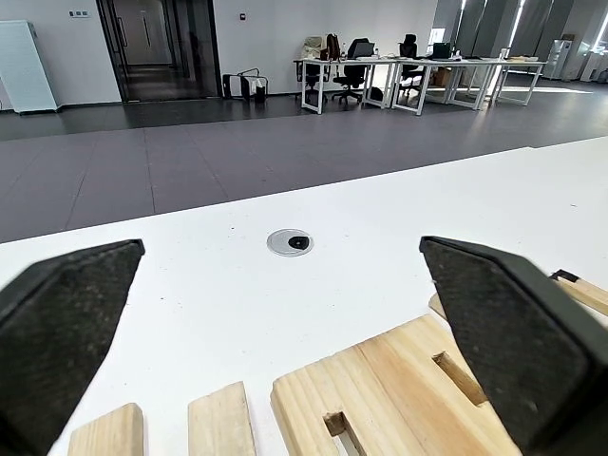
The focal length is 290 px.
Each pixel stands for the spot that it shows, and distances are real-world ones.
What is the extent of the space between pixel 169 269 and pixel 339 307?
19.7 centimetres

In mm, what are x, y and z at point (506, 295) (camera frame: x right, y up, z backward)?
(43, -12, -61)

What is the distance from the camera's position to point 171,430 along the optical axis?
0.614ft

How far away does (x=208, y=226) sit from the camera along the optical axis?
0.410 m

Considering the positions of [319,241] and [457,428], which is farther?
[319,241]

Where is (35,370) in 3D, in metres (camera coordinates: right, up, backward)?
(-0.052, -0.025, -0.056)

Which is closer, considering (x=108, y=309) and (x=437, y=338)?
(x=108, y=309)

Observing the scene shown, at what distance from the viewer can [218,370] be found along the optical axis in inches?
8.93

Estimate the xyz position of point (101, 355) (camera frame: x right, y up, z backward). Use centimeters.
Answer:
(-5.3, -3.0, -7.6)

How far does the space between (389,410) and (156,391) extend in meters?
0.164

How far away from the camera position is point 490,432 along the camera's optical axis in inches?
6.73

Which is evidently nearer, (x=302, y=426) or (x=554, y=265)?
(x=302, y=426)

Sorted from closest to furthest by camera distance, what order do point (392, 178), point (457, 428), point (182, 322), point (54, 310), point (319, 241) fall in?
point (54, 310)
point (457, 428)
point (182, 322)
point (319, 241)
point (392, 178)

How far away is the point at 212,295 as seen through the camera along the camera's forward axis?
29.7 centimetres

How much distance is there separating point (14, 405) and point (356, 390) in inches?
7.10

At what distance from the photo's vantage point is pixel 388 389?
192 mm

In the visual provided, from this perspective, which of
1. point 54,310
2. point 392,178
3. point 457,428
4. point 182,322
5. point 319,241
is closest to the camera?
point 54,310

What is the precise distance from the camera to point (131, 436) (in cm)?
18.1

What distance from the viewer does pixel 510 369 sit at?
0.197 feet

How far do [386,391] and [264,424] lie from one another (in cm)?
8.4

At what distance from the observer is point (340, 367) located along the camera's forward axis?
20.6 centimetres

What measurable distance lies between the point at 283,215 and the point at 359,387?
0.975 ft

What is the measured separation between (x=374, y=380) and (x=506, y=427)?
0.148m
